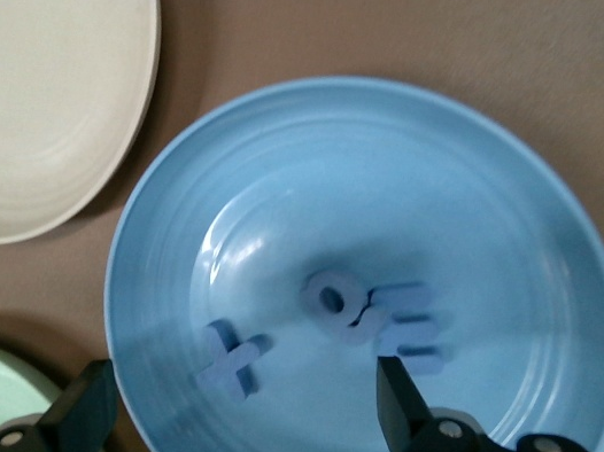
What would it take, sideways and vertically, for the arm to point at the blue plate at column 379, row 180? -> right by 54 millimetres; up by 66 millimetres
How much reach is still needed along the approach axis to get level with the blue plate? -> roughly 29 millimetres
